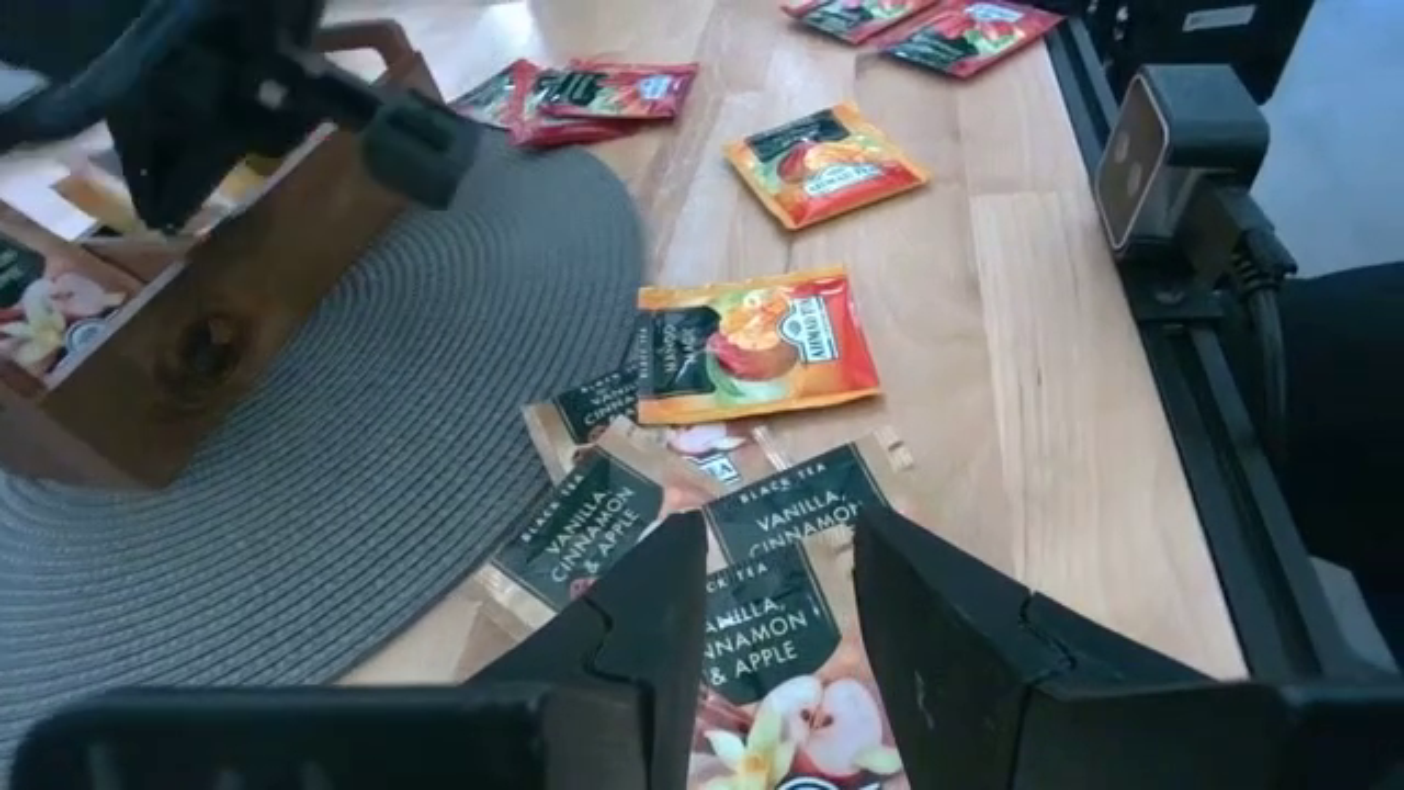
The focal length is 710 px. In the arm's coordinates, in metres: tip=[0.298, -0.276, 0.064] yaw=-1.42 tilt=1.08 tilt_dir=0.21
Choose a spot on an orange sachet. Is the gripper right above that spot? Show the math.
Orange sachet: at (755, 341)
Spot straight below the gripper: (789, 678)
Offset right in the image ≈ -0.003 m
Offset up in the image ≈ 0.113 m
Image right, in the arm's axes = (cos(yaw), sin(yaw)) = (cos(-1.42), sin(-1.42)) = (0.150, -0.989)
Image up, in the arm's axes = (-sin(yaw), cos(yaw)) = (0.989, 0.150)
Move = offset right · image right + offset up · image up = -0.003 · (0.150, -0.989) + 0.113 · (0.989, 0.150) = (0.111, 0.020) m
New position = tip + move = (0.298, -0.276) + (0.111, 0.020) = (0.409, -0.256) m
Distance to move = √(0.111² + 0.020²) = 0.113 m
Lined up (within 0.02 m)? 0.113 ≥ 0.02, so no
